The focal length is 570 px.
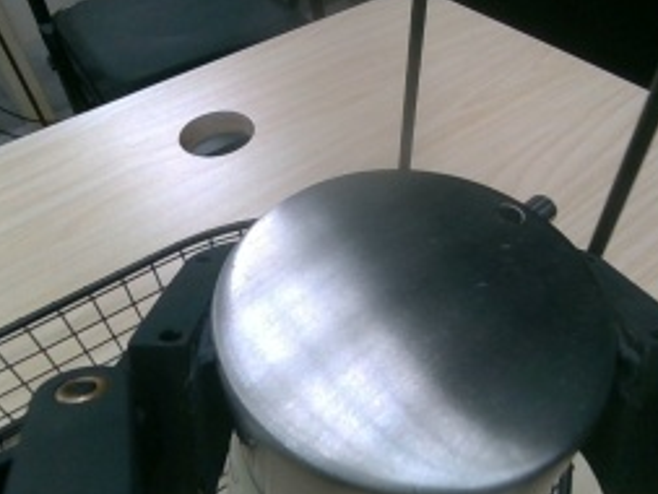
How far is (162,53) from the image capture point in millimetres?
849

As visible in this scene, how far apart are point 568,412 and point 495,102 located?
1.159 ft

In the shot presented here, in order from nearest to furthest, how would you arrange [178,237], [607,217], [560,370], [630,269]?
[560,370]
[607,217]
[630,269]
[178,237]

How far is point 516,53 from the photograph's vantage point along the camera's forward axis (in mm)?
420

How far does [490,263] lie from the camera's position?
0.068m

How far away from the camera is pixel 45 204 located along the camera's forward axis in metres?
0.336

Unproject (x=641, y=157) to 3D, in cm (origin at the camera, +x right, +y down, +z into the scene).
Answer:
(6.4, -1.8, 11.5)

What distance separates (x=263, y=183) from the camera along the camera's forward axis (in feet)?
1.104

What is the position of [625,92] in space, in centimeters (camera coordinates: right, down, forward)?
(20.0, -10.4, 37.7)

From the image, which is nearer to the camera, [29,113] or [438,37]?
[438,37]

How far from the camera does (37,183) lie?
0.349 m

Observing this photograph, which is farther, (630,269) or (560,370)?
(630,269)

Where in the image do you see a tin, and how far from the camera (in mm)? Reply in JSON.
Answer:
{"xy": [414, 331], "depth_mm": 61}

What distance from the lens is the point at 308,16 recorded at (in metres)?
0.993

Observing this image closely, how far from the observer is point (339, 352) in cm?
5.9

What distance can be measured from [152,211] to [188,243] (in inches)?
4.38

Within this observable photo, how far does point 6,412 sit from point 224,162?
180mm
